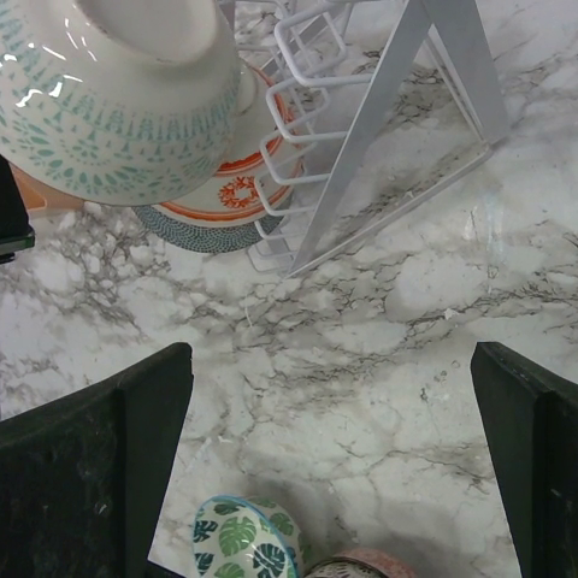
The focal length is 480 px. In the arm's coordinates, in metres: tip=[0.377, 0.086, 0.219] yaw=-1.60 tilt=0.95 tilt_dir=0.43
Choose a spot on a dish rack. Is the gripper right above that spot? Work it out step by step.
Dish rack: pixel (446, 29)
Spot straight below the gripper: (496, 299)
Gap right in the image ≈ 0.026 m, after correcting for the viewing angle (in raw pixels, the point is left of the landing spot)
Gap up in the image ≈ 0.103 m
Image right, in the arm's axes = (cos(yaw), sin(yaw)) = (cos(-1.60), sin(-1.60)) = (-0.029, -1.000)
Image up, in the arm's axes = (-sin(yaw), cos(yaw)) = (1.000, -0.029)
Move = gap right · image right + gap up · image up = 0.026 · (-0.029, -1.000) + 0.103 · (1.000, -0.029) = (0.102, -0.029) m
New position = tip + move = (0.377, 0.086) + (0.102, -0.029) = (0.479, 0.057) m
Length of the move = √(0.102² + (-0.029)²) = 0.106 m
Lined up (within 0.02 m)? 0.106 ≥ 0.02, so no
